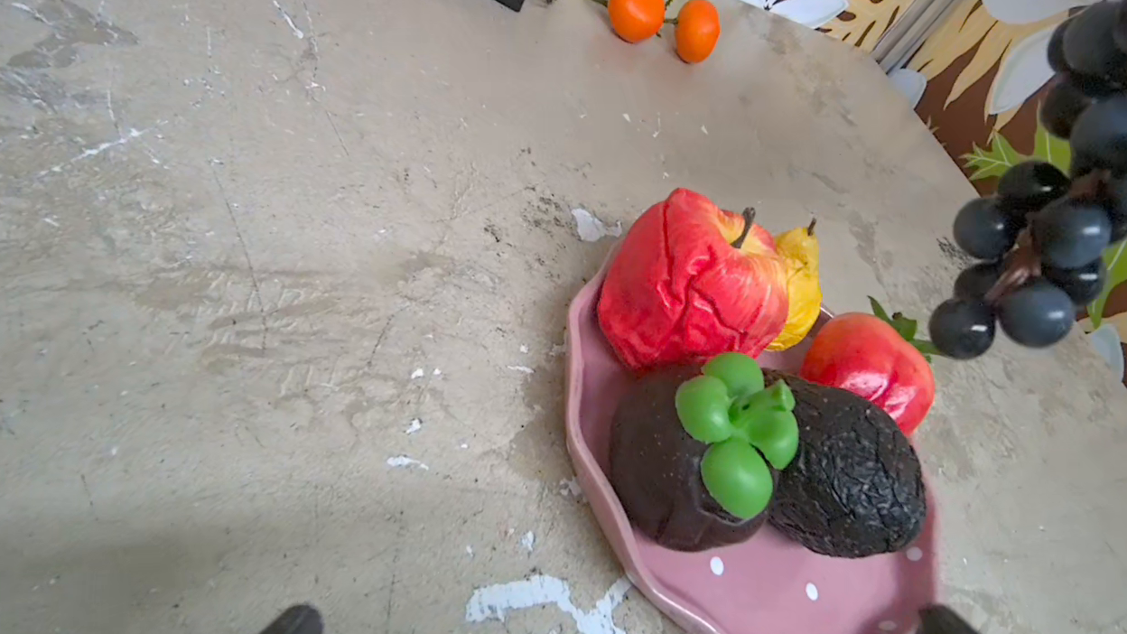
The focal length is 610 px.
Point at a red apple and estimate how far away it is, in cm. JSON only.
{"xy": [683, 279], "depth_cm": 22.2}
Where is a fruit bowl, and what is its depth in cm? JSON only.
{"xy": [778, 628], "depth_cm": 22.8}
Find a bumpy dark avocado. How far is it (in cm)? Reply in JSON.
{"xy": [852, 467], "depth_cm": 21.9}
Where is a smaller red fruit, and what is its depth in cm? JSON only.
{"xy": [870, 363], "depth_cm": 27.6}
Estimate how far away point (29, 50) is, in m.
0.220
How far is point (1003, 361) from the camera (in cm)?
47.0
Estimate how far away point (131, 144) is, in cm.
21.8
